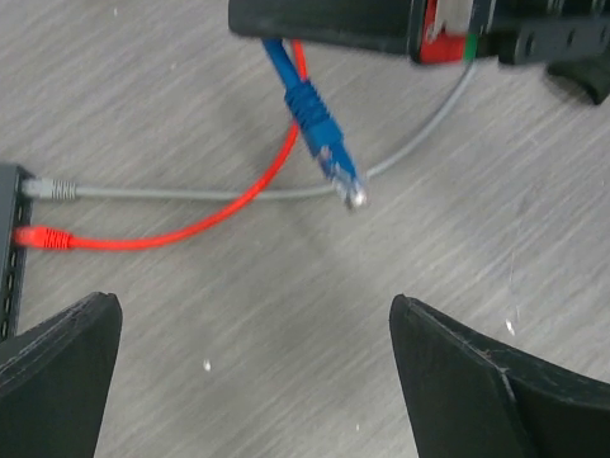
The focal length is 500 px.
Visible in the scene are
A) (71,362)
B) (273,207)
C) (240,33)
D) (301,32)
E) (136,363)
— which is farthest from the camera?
(273,207)

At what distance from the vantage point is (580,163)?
1.116 ft

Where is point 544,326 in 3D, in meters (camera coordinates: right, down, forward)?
(0.145, 0.060, 0.311)

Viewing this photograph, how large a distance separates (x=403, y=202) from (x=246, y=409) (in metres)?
0.16

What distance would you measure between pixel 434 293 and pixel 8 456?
268 mm

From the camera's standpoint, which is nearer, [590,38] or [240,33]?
[590,38]

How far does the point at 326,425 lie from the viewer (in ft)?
0.95

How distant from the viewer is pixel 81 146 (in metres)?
0.33

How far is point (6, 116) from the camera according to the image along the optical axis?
1.090 feet

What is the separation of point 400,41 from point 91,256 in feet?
0.86

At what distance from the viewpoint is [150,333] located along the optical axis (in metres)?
0.30

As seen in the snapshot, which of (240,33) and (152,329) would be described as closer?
(240,33)

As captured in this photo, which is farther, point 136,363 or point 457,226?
point 457,226

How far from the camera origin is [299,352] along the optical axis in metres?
0.30

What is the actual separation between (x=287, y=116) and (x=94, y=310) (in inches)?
9.40

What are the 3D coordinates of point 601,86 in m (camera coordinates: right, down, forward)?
(0.190, -0.091, 0.337)

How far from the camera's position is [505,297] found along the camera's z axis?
1.033 feet

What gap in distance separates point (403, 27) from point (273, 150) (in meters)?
0.23

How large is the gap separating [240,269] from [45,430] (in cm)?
21.9

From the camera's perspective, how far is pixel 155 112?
33.7cm

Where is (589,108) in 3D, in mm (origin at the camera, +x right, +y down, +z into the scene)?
(190, -81, 351)

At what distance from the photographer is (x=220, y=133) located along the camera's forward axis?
335 millimetres

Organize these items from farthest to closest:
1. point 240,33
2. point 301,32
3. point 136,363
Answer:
point 136,363, point 240,33, point 301,32
